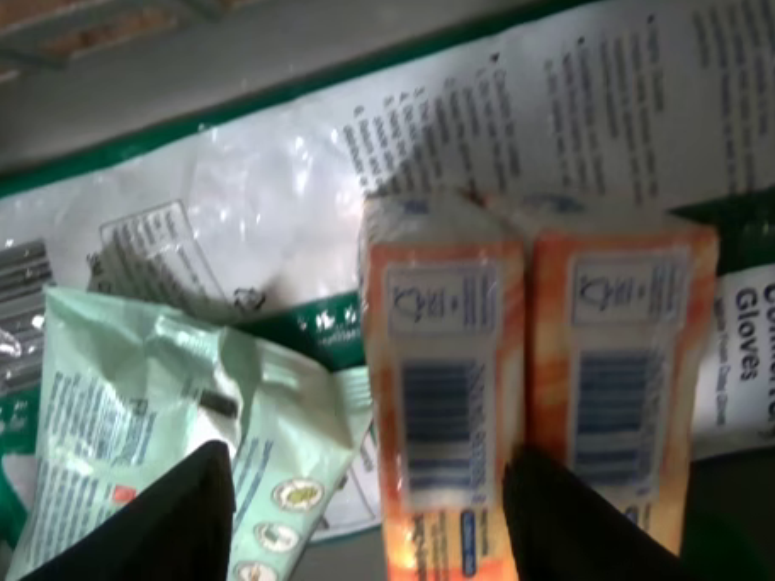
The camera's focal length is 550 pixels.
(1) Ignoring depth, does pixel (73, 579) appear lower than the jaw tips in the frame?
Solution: Yes.
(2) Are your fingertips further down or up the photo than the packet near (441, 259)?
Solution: The fingertips are further down in the photo.
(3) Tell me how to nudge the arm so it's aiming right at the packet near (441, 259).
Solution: Approximately 1.2 centimetres right and 3.8 centimetres up.
